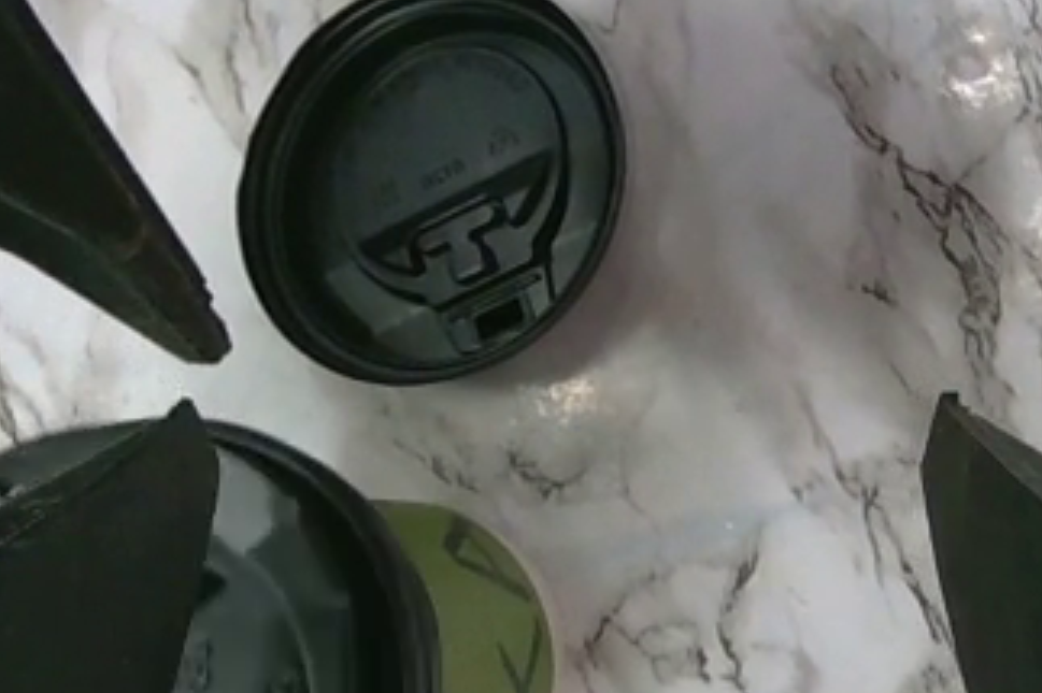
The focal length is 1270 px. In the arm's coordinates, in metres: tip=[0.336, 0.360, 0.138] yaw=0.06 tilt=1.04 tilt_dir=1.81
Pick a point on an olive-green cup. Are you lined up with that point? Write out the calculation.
Olive-green cup: pixel (366, 681)
Spot straight below the gripper: (757, 455)
Gap right in the picture ≈ -0.031 m
Gap up in the picture ≈ -0.029 m
Picture right, in the arm's axes = (cos(yaw), sin(yaw)) = (cos(0.06), sin(0.06)) = (0.998, 0.060)
Picture up, in the arm's axes = (-sin(yaw), cos(yaw)) = (-0.060, 0.998)
Move = gap right × picture right + gap up × picture up = -0.031 × (0.998, 0.060) + (-0.029) × (-0.060, 0.998) = (-0.029, -0.031) m
Goal = tip + move = (0.336, 0.360) + (-0.029, -0.031) = (0.307, 0.329) m
Distance to move = √((-0.029)² + (-0.031)²) = 0.042 m
Lined up (within 0.02 m)? 0.042 ≥ 0.02, so no
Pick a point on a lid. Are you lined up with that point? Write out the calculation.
Lid: pixel (430, 182)
Spot straight below the gripper: (757, 455)
Gap right in the picture ≈ -0.071 m
Gap up in the picture ≈ 0.061 m
Picture right, in the arm's axes = (cos(yaw), sin(yaw)) = (cos(0.06), sin(0.06)) = (0.998, 0.060)
Picture up, in the arm's axes = (-sin(yaw), cos(yaw)) = (-0.060, 0.998)
Move = gap right × picture right + gap up × picture up = -0.071 × (0.998, 0.060) + 0.061 × (-0.060, 0.998) = (-0.075, 0.057) m
Goal = tip + move = (0.336, 0.360) + (-0.075, 0.057) = (0.261, 0.417) m
Distance to move = √((-0.075)² + 0.057²) = 0.094 m
Lined up (within 0.02 m)? 0.094 ≥ 0.02, so no
